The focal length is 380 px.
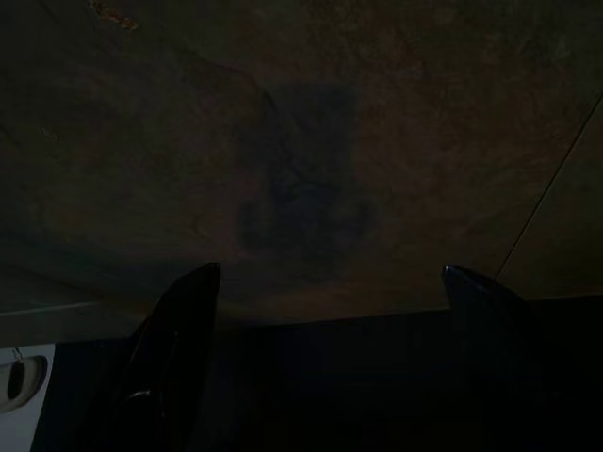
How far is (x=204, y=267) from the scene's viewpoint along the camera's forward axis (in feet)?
0.348

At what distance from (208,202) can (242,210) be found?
0.027 m

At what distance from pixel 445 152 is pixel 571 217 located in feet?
0.585

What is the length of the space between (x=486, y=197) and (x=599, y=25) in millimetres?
145

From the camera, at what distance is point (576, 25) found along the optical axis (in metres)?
0.157

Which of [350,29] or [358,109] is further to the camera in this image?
[358,109]

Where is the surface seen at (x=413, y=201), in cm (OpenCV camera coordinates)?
(8.5, -1.3, 28.7)

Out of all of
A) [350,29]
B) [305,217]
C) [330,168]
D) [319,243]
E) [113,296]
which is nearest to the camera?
[350,29]

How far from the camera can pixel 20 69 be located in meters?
0.167

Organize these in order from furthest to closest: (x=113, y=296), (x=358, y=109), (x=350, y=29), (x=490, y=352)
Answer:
(x=113, y=296), (x=358, y=109), (x=350, y=29), (x=490, y=352)

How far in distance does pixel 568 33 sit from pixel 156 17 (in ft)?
0.560

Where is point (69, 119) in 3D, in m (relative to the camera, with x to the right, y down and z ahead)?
(-0.120, -0.052, 0.195)

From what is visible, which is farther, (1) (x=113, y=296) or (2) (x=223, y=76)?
(1) (x=113, y=296)

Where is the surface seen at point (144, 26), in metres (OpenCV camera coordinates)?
(-0.063, -0.077, 0.151)

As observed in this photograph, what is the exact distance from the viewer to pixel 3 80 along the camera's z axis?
173 mm

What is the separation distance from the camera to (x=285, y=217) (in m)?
0.306

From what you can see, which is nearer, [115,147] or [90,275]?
[115,147]

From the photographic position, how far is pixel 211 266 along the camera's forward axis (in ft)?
0.362

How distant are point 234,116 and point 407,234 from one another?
21.0cm

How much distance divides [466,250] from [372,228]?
0.122 m

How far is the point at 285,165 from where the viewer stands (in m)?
0.240

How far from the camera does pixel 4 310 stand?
548 mm

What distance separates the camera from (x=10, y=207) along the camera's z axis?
0.911 feet
